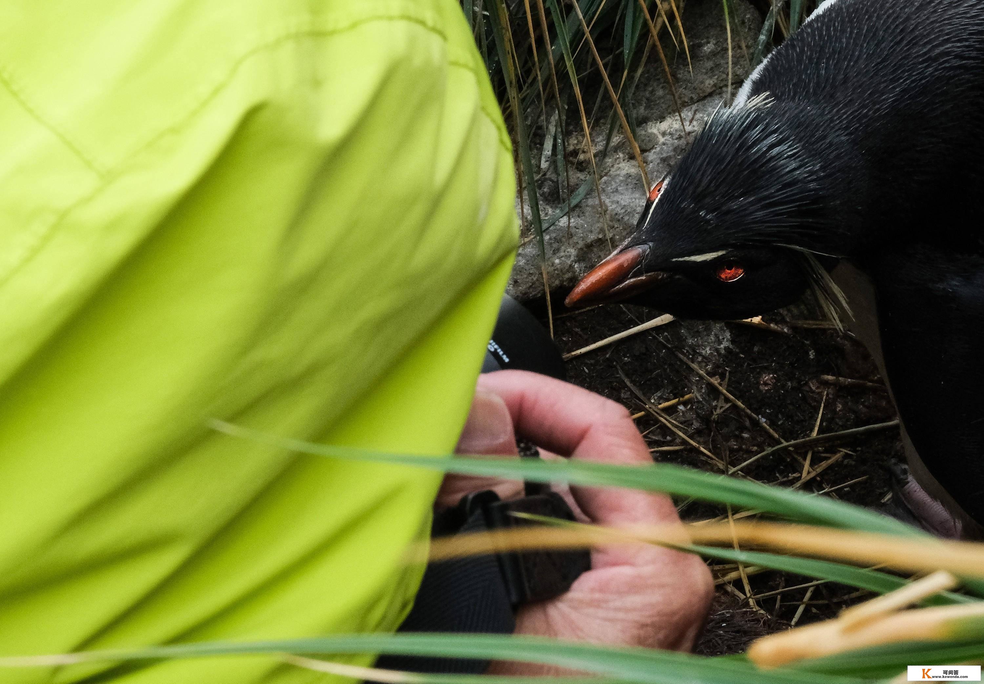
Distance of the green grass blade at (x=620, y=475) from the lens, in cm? 31.2
